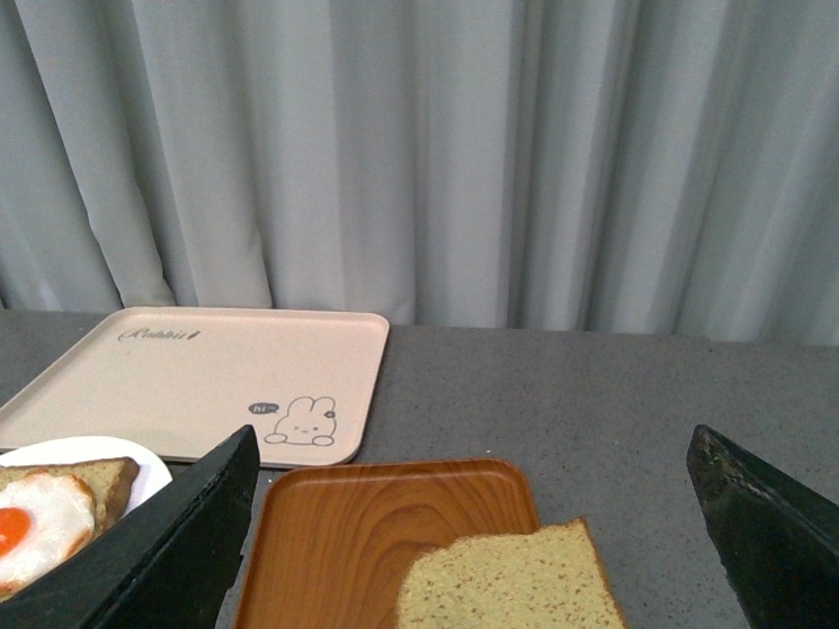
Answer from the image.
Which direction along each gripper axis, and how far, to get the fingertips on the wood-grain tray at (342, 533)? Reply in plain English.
70 mm left, 282 mm down and 196 mm forward to reach the wood-grain tray at (342, 533).
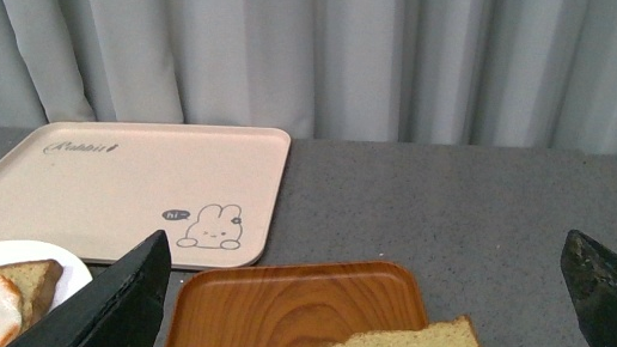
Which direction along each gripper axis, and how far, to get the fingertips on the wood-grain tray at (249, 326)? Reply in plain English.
68 mm left, 282 mm down and 199 mm forward to reach the wood-grain tray at (249, 326).
